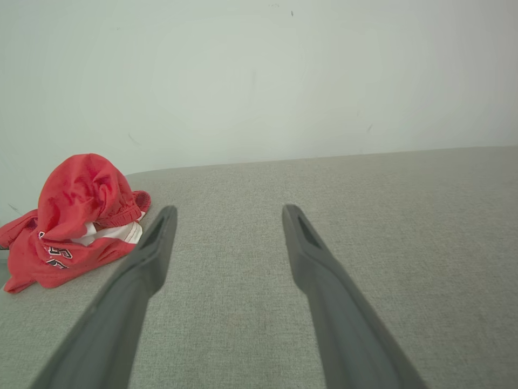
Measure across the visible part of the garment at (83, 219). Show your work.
True size ≈ 19.6 cm
Edge pixels: (14, 293), (124, 176)
Size in pixels = √((124 − 14)² + (293 − 176)²) = 161 px
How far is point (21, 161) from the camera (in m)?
0.74
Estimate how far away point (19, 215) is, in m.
0.85
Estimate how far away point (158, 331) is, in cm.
23.9
